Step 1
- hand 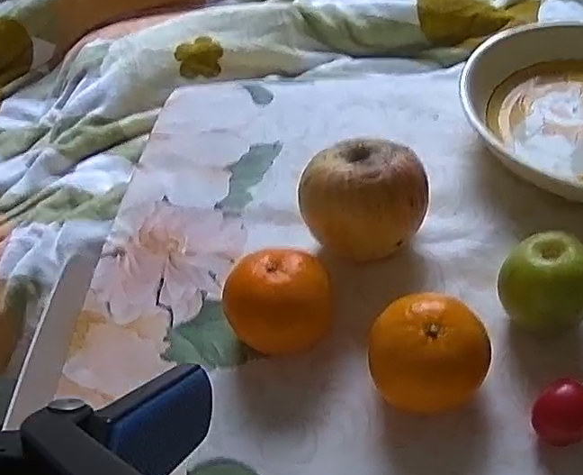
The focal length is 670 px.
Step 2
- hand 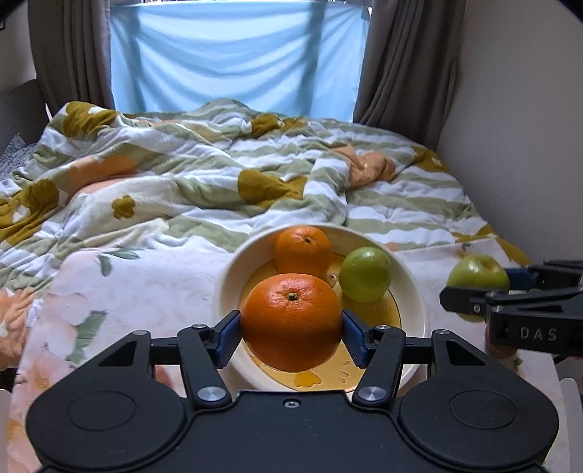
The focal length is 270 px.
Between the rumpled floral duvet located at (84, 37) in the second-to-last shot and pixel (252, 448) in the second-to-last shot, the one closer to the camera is pixel (252, 448) in the second-to-last shot.
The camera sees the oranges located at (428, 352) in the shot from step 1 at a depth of 29.0 cm.
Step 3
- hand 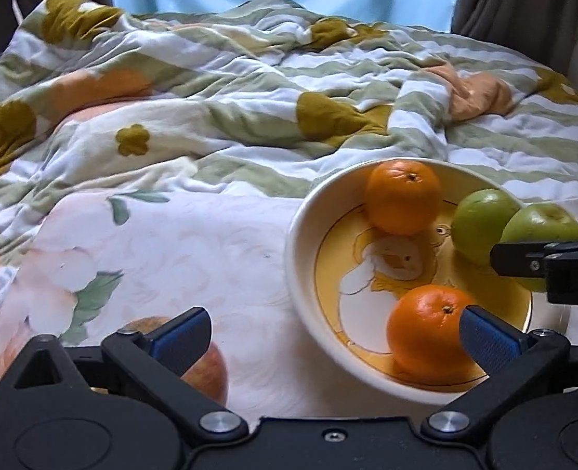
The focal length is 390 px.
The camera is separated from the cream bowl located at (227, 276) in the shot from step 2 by 24.3 cm.
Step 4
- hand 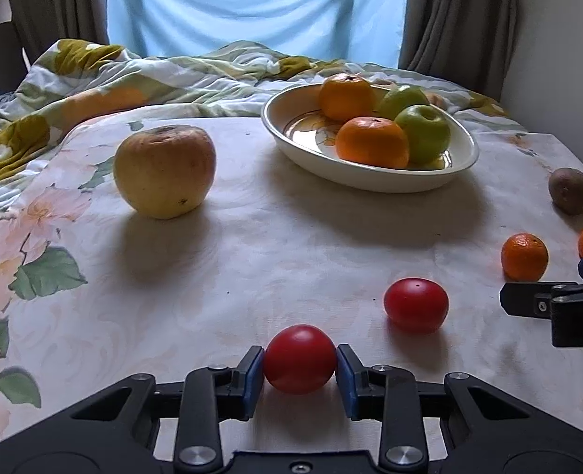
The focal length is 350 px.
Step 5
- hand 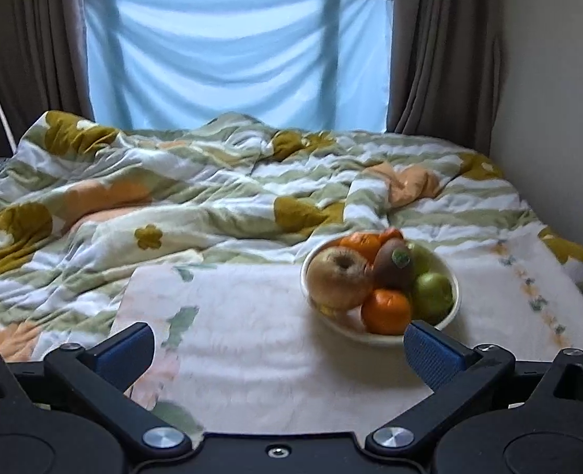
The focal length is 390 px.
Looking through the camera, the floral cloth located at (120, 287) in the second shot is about 25.5 cm away.
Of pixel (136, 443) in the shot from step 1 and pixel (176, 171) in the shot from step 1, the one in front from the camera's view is pixel (136, 443) in the shot from step 1.
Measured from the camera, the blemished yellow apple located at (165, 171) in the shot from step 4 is 20.4 cm away.
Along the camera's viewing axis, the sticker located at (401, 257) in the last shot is 43.0 cm out.
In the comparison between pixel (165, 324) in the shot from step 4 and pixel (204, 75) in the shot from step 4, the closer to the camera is pixel (165, 324) in the shot from step 4.
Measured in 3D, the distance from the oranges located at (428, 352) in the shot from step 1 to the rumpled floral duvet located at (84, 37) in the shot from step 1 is 85.2 cm.
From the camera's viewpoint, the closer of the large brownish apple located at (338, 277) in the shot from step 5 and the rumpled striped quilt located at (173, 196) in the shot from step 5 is the large brownish apple.
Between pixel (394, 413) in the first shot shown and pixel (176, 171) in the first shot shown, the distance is 23.6 cm.
